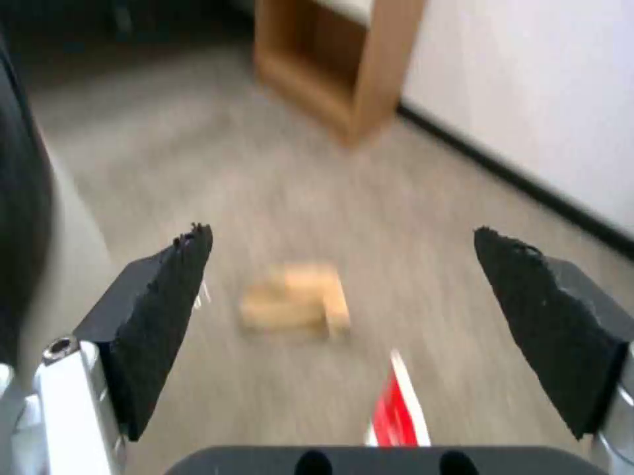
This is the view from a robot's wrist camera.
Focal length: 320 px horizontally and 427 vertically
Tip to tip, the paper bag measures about 0.192 m.
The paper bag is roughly 0.127 m across.
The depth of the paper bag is 0.549 m.
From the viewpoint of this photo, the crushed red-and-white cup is 0.453 m away.
